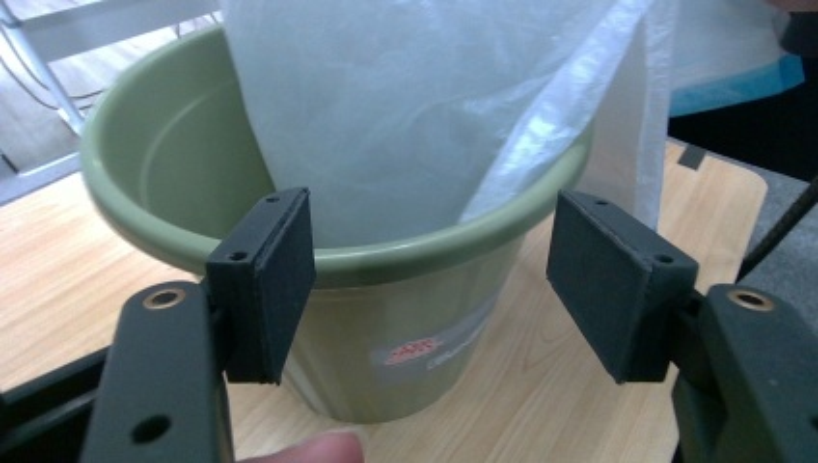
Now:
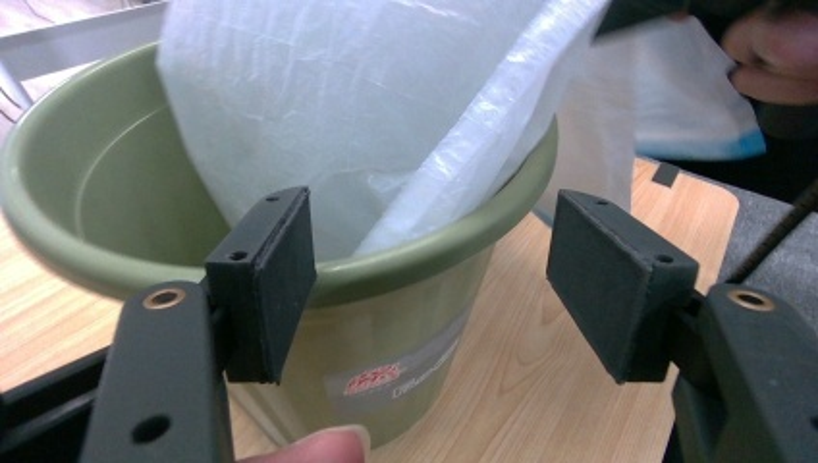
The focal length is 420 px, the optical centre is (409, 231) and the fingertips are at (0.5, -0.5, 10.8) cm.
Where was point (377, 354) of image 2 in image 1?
[416, 328]
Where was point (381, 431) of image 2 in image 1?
[413, 400]
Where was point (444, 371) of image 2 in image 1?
[474, 346]
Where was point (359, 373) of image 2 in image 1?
[401, 344]
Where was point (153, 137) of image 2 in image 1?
[219, 110]
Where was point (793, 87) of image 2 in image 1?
out of view
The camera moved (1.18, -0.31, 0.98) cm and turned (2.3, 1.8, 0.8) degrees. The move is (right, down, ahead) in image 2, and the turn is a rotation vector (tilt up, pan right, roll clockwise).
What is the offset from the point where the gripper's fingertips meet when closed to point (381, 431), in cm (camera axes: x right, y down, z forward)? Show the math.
Match in image 1: (413, 400)
Lens distortion: small
Corrected for the turn = (413, 400) rotated by (-2.3, -1.8, -0.8) degrees = (402, 420)
Shift in x = 402 - 381 = 21 px
Pixels from centre = 402 - 409 = -7 px
Depth = (focal length * move right - pixels from centre * move ahead) / shift = (420 * 1.18 - (-7) * 0.98) / 21 = (495.6 - (-6.86)) / 21 = 502.46 / 21 = 23.9 cm
Right of the camera = (x - centre x) * depth / focal length = (381 - 409) * 23.9 / 420 = -1.6 cm
Down from the camera = (y - centre y) * depth / focal length = (431 - 231) * 23.9 / 420 = 11.4 cm
Offset = (right, down, depth) - fingertips = (-1.6, 11.4, 23.9) - (0.5, -0.5, 10.8) = (-2.1, 11.9, 13.1) cm
Between the fingers? no
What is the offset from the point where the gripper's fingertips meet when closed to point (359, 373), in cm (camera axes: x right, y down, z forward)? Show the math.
Match in image 1: (401, 344)
Lens distortion: small
Corrected for the turn = (401, 344) rotated by (-2.3, -1.8, -0.8) degrees = (389, 363)
Shift in x = 389 - 359 = 30 px
Pixels from centre = 389 - 409 = -20 px
Depth = (focal length * move right - pixels from centre * move ahead) / shift = (420 * 1.18 - (-20) * 0.98) / 30 = (495.6 - (-19.6)) / 30 = 515.2 / 30 = 17.2 cm
Right of the camera = (x - centre x) * depth / focal length = (359 - 409) * 17.2 / 420 = -2.0 cm
Down from the camera = (y - centre y) * depth / focal length = (373 - 231) * 17.2 / 420 = 5.8 cm
Offset = (right, down, depth) - fingertips = (-2.0, 5.8, 17.2) - (0.5, -0.5, 10.8) = (-2.5, 6.3, 6.4) cm
Between the fingers? no
